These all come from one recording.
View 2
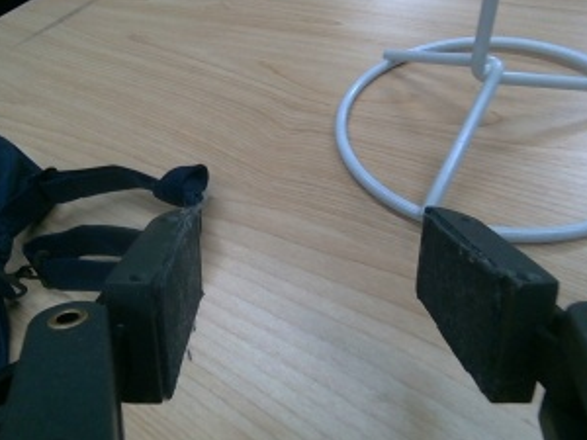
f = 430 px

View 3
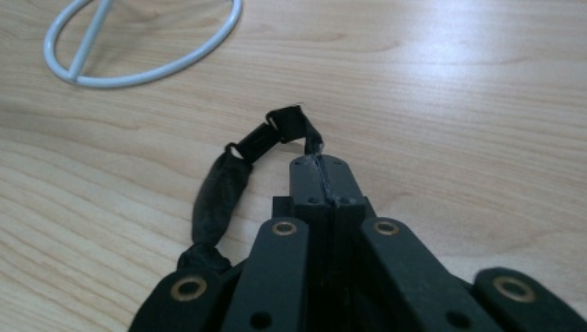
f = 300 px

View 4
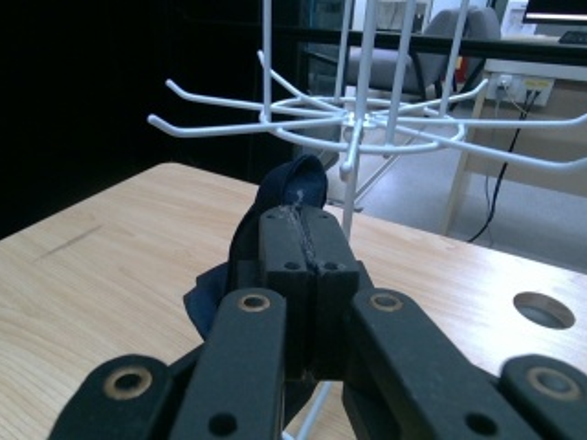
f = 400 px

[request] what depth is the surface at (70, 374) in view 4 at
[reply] 295 millimetres.
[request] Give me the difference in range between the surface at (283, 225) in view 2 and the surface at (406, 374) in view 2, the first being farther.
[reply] 42 millimetres.
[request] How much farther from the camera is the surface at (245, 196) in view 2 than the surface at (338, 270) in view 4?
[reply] 106 millimetres.
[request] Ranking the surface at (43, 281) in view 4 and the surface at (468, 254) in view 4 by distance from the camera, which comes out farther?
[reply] The surface at (468, 254) in view 4.
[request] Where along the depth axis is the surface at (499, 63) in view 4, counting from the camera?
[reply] 1248 millimetres.
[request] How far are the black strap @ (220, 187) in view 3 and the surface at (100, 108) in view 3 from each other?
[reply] 102 millimetres.
